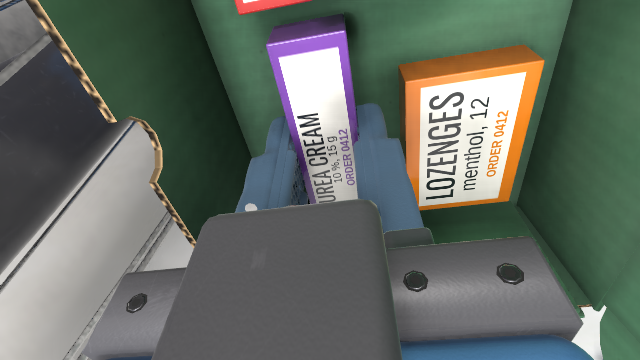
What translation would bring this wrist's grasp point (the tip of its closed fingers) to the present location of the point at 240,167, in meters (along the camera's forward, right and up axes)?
(0.009, -0.044, -0.014)

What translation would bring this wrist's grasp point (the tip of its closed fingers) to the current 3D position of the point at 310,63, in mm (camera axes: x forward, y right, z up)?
(-39, -8, 20)

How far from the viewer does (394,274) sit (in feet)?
0.226

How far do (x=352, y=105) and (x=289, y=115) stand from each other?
2.5 cm

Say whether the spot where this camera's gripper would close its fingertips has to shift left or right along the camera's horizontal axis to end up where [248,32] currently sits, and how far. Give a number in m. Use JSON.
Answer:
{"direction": "left", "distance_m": 0.034}

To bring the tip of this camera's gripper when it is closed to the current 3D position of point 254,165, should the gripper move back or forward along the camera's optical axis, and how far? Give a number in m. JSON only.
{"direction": "back", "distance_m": 0.033}

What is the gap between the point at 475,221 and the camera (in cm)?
19.0

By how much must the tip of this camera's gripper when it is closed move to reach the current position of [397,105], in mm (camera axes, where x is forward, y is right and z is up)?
(2, 32, 15)

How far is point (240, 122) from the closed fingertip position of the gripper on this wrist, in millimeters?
46

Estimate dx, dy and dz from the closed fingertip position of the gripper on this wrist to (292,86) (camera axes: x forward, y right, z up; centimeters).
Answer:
(-3.3, -1.4, 1.4)

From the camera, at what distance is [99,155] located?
490 millimetres

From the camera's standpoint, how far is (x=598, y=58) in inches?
4.79

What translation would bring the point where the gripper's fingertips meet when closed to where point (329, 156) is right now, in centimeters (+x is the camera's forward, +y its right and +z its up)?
(-1.3, 0.0, -1.1)

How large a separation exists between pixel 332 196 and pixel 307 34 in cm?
7.4

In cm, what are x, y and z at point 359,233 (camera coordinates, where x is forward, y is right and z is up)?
(5.1, 0.6, -0.8)

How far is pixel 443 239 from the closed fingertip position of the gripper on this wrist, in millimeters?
88

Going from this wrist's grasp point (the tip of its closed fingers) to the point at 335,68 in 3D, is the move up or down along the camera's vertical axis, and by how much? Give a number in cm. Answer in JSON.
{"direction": "up", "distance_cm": 1.9}

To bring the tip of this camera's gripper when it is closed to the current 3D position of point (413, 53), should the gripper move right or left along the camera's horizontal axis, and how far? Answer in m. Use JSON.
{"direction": "right", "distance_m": 0.036}

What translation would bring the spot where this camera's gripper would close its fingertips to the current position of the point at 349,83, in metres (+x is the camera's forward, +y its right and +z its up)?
(-0.035, 0.006, 0.015)
